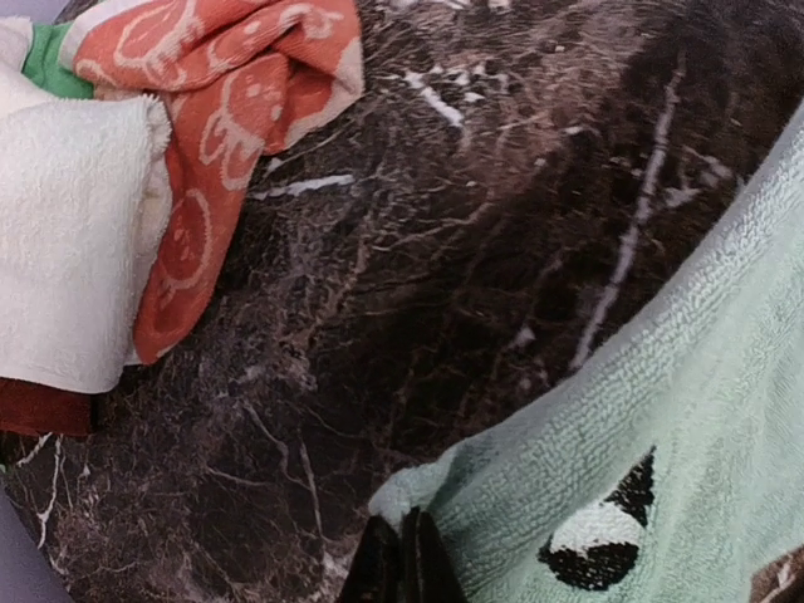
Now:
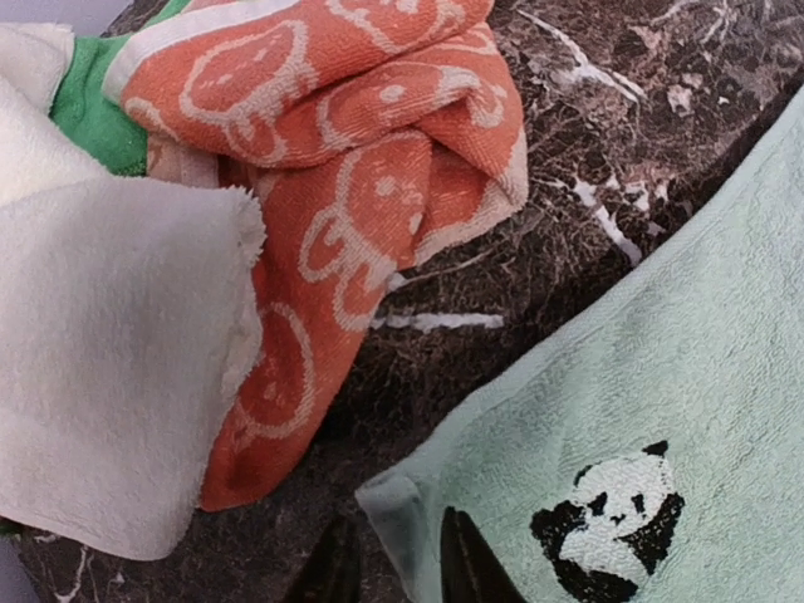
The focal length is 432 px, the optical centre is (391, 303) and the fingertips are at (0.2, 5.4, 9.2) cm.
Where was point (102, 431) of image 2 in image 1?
[58, 273]
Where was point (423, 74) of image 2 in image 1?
[274, 12]
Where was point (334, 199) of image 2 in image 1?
[220, 105]
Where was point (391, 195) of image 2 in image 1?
[257, 95]
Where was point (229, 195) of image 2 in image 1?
[139, 101]
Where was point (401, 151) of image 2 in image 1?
[264, 67]
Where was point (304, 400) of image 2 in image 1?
[206, 248]
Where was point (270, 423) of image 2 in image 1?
[186, 277]
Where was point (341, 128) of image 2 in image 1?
[221, 56]
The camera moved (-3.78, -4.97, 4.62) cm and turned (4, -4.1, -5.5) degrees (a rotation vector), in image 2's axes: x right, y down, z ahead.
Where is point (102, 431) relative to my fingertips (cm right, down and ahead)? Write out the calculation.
Same point in image 1: (58, 273)
Lens distortion: too large to triangulate
Estimated depth: about 9.1 cm
Right of the camera: about -7.5 cm
Down from the camera: about 3.3 cm
Offset = (right, down, depth) - fingertips = (-7.5, 3.3, 9.1) - (0.2, 5.4, 9.2) = (-7.7, -2.1, -0.1) cm
Would the fingertips close on that exact spot? no
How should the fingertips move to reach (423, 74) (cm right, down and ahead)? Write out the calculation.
Same point in image 1: (274, 12)
Lens distortion: too large to triangulate
Estimated depth: about 11.9 cm
Right of the camera: about 1.0 cm
Down from the camera: about -7.0 cm
Offset = (right, down, depth) - fingertips = (1.0, -7.0, 11.9) - (0.2, 5.4, 9.2) = (0.8, -12.4, 2.7) cm
Would the fingertips close on that exact spot? no
